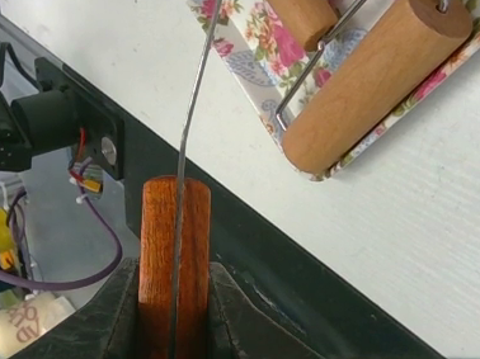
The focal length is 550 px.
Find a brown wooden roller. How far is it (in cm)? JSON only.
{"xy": [417, 36], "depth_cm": 20.8}
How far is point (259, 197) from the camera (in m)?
0.38
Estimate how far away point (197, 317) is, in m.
0.11
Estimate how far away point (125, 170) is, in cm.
55.8
